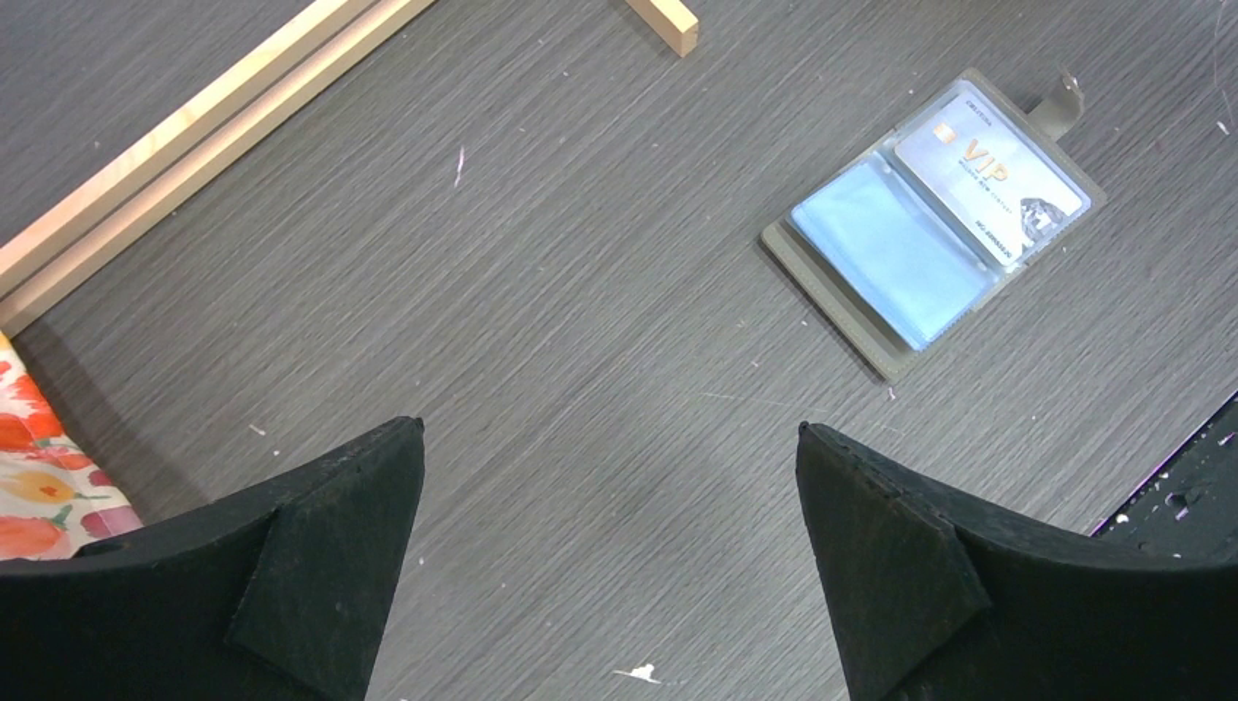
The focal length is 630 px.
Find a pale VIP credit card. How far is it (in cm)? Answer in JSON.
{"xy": [973, 161], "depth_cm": 33.2}
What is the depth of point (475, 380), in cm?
34.5
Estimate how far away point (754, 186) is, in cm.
35.3
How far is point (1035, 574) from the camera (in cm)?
6.3
